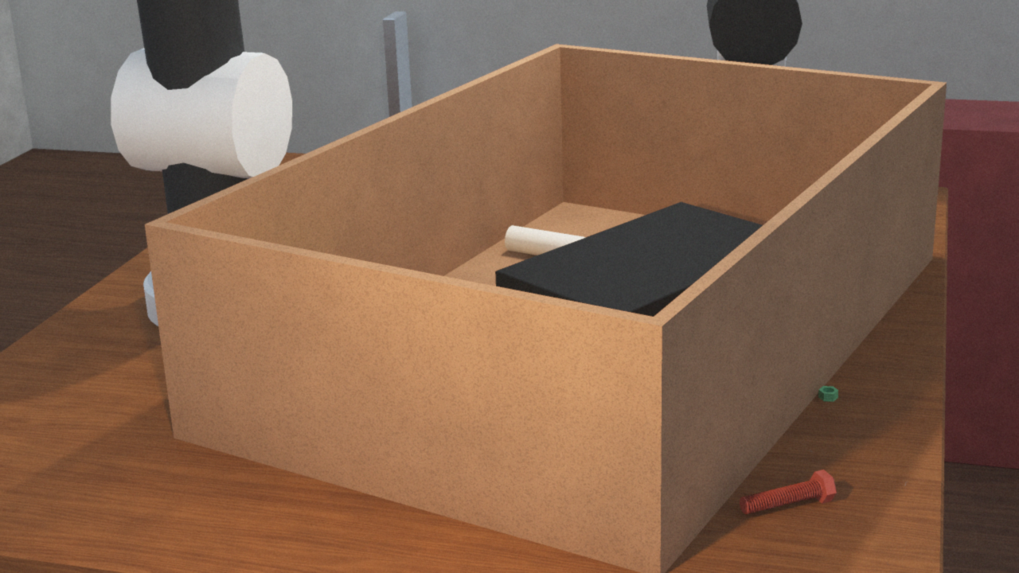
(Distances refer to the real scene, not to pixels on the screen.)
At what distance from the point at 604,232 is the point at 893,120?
10.64 inches

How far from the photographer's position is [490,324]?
2.953 ft

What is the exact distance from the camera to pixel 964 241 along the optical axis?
2.64 m

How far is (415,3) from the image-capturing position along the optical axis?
4.45 meters

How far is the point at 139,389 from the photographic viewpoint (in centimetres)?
117.2

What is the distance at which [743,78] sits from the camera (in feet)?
4.59

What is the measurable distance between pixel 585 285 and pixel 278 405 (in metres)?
0.30

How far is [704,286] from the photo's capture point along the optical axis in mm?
888

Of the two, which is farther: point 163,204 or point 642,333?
point 163,204

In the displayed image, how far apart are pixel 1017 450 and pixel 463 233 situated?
1739mm

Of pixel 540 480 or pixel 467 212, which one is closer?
pixel 540 480

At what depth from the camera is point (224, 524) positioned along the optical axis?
0.98 metres

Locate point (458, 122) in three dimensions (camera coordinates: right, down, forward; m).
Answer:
(-0.047, -0.151, 1.346)

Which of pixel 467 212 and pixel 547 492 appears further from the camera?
pixel 467 212

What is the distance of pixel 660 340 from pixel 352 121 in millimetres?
3898

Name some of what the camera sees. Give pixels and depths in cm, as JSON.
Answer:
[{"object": "bolt", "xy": [792, 493], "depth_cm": 96.5}]

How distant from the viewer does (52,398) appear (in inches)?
45.78

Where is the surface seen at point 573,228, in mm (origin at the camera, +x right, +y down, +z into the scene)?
(65, -59, 1478)
